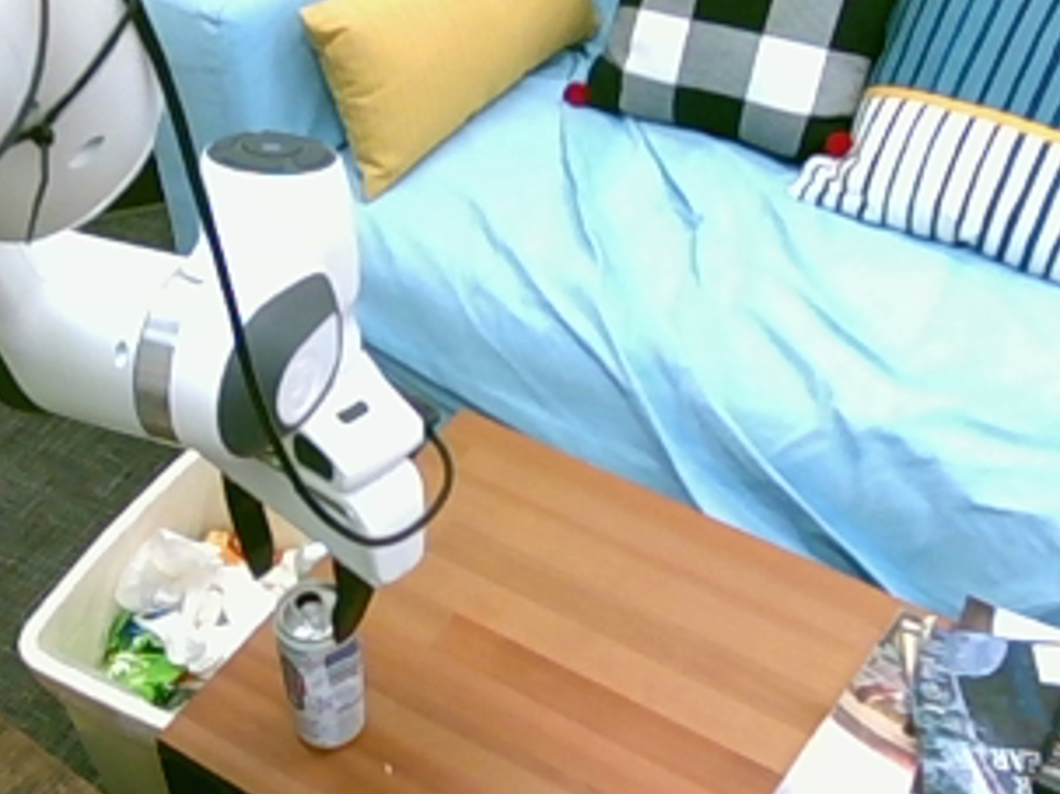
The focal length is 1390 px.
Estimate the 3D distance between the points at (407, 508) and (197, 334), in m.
0.195
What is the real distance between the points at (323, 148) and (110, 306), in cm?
14.3
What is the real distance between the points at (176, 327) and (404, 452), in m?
0.176
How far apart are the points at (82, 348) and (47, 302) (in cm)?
2.9
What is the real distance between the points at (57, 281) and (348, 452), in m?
0.185
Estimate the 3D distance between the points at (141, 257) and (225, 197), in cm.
5.2
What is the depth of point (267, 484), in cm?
88.2
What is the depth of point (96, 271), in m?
0.697
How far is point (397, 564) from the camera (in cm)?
83.1
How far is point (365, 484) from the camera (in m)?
0.799
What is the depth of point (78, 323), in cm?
68.8
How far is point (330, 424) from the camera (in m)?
0.790
